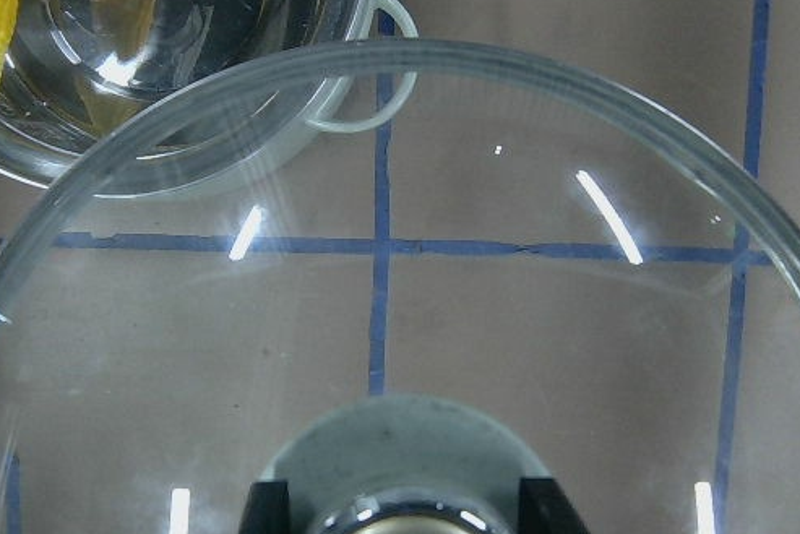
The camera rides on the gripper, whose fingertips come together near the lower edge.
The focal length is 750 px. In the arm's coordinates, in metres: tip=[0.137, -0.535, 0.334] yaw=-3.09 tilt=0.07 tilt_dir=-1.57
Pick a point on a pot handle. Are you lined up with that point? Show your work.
Pot handle: pixel (385, 4)
Where the gripper would land: (402, 520)
Offset right in the picture ≈ 0.011 m, ignoring height (the point only appears left of the landing spot because of the viewpoint)
Offset up in the picture ≈ 0.166 m
Picture right, in the arm's axes = (cos(yaw), sin(yaw)) = (cos(-3.09), sin(-3.09)) = (-0.999, -0.052)
Picture up, in the arm's axes = (-sin(yaw), cos(yaw)) = (0.052, -0.999)
Move = offset right × picture right + offset up × picture up = 0.011 × (-0.999, -0.052) + 0.166 × (0.052, -0.999) = (-0.002, -0.166) m
Goal = tip + move = (0.137, -0.535) + (-0.002, -0.166) = (0.135, -0.701) m
Length of the move = √((-0.002)² + (-0.166)²) = 0.166 m
Lined up (within 0.02 m)? 0.166 ≥ 0.02, so no
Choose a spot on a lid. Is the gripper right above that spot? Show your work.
Lid: pixel (536, 252)
Where the gripper would land: (402, 520)
Offset right in the picture ≈ 0.112 m
Offset up in the picture ≈ 0.038 m
Picture right, in the arm's axes = (cos(yaw), sin(yaw)) = (cos(-3.09), sin(-3.09)) = (-0.999, -0.052)
Picture up, in the arm's axes = (-sin(yaw), cos(yaw)) = (0.052, -0.999)
Move = offset right × picture right + offset up × picture up = 0.112 × (-0.999, -0.052) + 0.038 × (0.052, -0.999) = (-0.110, -0.044) m
Goal = tip + move = (0.137, -0.535) + (-0.110, -0.044) = (0.027, -0.579) m
Length of the move = √((-0.110)² + (-0.044)²) = 0.118 m
Lined up (within 0.02 m)? 0.118 ≥ 0.02, so no
